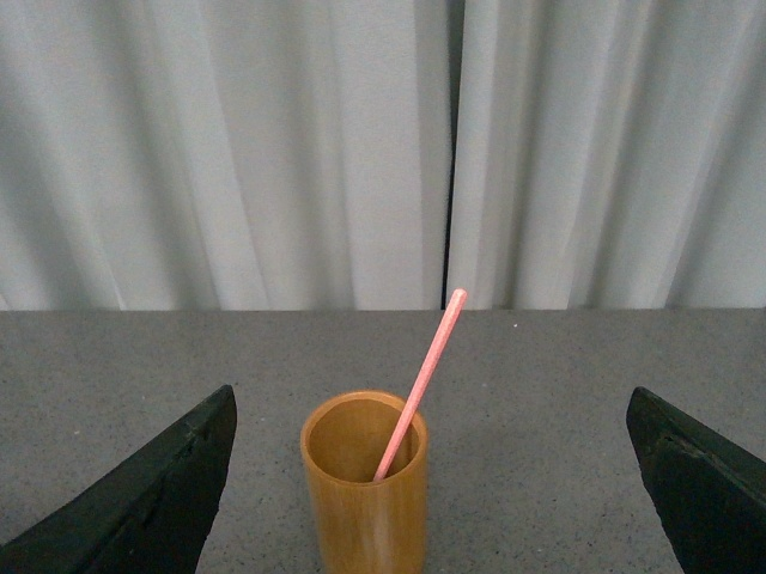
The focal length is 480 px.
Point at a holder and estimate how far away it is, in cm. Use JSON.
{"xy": [364, 490], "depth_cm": 27.2}
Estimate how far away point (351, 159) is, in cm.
56.5
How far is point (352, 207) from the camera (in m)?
0.601
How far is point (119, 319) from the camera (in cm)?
67.3
